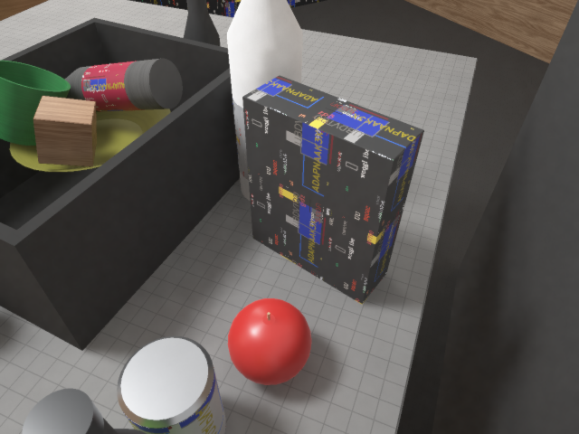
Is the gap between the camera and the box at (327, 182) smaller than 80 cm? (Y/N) Y
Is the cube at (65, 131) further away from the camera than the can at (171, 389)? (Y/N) Y
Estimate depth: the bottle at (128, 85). 52.9 cm
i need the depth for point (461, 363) 97.6 cm
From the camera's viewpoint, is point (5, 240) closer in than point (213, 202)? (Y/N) Y
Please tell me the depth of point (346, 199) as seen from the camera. 43.0 cm
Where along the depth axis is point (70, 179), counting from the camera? 67.2 cm
